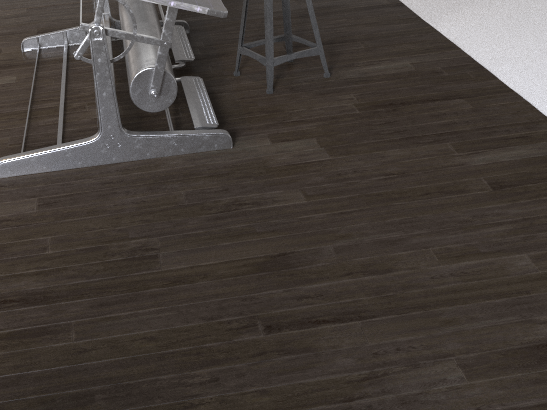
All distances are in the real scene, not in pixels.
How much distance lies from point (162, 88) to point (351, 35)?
1.69 m

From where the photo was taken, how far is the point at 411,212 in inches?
123

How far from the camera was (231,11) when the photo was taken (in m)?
5.57

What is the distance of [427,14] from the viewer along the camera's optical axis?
17.3 ft

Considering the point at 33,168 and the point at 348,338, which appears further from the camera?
the point at 33,168

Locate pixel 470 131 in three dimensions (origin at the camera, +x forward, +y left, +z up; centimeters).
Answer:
(372, -82, 31)

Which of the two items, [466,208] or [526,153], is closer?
[466,208]

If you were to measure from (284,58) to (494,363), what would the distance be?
7.35 feet

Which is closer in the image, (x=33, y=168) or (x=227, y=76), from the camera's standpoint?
(x=33, y=168)

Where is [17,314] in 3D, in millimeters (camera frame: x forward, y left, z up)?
(2698, 784, -335)

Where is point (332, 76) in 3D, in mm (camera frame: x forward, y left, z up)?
(4409, -293, 641)

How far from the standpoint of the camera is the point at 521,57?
4500mm

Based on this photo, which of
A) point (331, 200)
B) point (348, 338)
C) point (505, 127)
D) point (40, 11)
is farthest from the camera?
point (40, 11)

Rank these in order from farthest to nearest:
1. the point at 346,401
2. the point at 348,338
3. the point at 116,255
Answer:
the point at 116,255 → the point at 348,338 → the point at 346,401

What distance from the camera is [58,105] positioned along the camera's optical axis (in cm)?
427

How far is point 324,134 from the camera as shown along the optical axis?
3781 millimetres

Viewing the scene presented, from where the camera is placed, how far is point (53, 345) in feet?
8.36

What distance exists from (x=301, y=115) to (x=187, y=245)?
3.89 ft

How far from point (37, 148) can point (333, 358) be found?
1942 millimetres

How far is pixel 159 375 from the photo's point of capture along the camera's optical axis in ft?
7.89

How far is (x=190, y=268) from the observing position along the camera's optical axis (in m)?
2.88

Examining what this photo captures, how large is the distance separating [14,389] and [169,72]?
1632mm

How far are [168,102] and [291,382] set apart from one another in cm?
165
